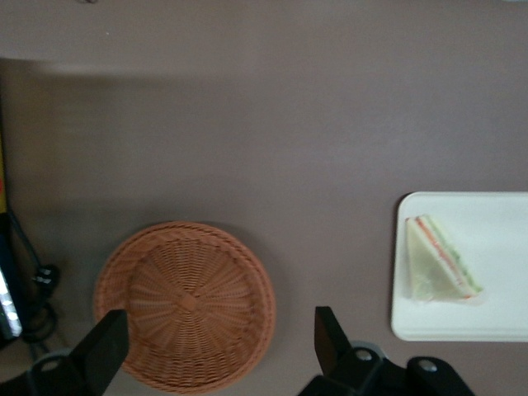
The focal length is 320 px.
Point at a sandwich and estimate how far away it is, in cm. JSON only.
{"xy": [438, 263], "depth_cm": 55.7}
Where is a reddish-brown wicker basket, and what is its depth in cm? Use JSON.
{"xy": [185, 301], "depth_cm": 55.8}
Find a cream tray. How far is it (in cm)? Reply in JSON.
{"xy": [502, 306], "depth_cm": 56.5}
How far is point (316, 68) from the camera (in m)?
0.526
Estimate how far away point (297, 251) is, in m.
0.560
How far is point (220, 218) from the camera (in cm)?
55.3
